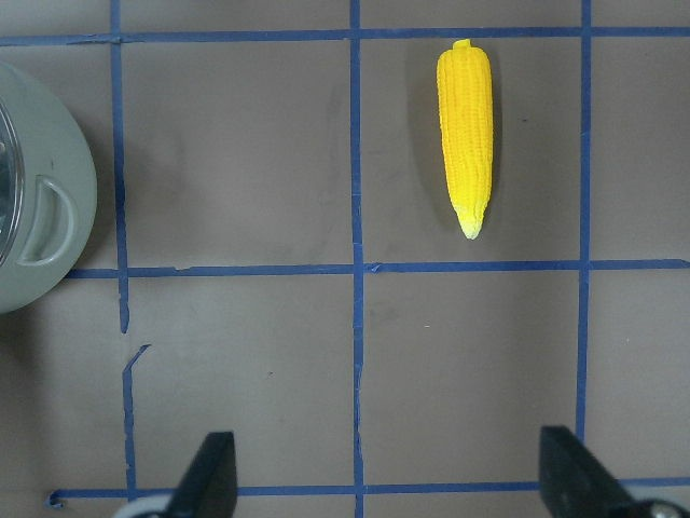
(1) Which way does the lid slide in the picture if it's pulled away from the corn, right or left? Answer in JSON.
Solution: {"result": "left"}
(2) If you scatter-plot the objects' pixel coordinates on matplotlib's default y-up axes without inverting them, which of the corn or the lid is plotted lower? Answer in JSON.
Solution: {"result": "the corn"}
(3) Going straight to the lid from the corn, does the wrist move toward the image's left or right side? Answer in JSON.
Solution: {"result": "left"}
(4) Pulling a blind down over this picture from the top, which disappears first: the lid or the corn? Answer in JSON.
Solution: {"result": "the corn"}
